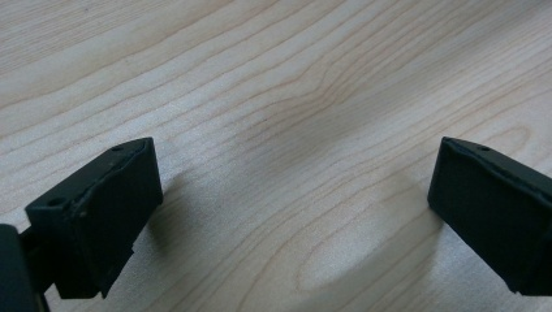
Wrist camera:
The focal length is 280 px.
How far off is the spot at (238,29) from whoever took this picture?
13.4 centimeters
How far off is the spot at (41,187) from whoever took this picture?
11.0 centimeters
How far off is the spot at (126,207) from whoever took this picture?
6.9 centimeters
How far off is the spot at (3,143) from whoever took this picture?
11.0 centimeters
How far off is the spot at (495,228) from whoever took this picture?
6.9 centimeters
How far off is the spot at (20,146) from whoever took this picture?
11.0 centimeters
